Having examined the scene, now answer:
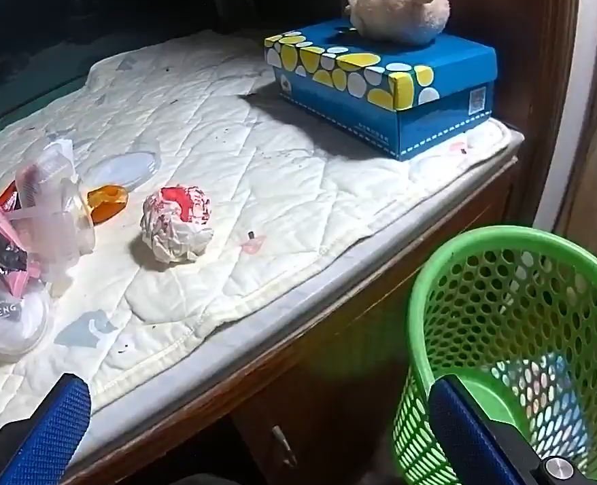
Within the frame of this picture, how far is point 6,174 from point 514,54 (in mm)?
661

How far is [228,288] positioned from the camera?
0.940 feet

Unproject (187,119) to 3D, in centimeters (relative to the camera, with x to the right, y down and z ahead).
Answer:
(-14.1, -16.1, 51.3)

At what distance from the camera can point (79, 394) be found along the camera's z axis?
9.6cm

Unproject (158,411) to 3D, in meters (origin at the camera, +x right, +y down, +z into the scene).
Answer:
(-0.086, 0.105, 0.234)

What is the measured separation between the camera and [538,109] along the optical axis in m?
0.397

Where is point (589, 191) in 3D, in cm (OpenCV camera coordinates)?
(57.0, -10.4, 67.1)

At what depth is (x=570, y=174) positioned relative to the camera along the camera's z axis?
715 mm

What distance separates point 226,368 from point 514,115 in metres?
0.403

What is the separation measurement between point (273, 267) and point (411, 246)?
5.08 inches

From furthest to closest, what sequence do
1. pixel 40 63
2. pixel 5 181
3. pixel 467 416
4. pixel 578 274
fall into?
pixel 40 63
pixel 5 181
pixel 578 274
pixel 467 416

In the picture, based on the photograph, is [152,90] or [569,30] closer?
[569,30]

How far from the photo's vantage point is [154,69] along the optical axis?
701 mm

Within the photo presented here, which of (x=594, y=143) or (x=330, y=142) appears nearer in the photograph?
(x=330, y=142)

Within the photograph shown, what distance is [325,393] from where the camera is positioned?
0.396 meters

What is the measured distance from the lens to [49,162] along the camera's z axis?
326 millimetres

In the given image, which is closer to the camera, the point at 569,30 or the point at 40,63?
the point at 569,30

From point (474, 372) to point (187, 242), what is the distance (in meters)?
0.425

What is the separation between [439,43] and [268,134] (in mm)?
210

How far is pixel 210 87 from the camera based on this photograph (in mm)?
585

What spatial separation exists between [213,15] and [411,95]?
745mm

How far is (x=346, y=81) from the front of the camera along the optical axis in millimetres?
367

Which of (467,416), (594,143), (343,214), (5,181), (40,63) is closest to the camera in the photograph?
(467,416)
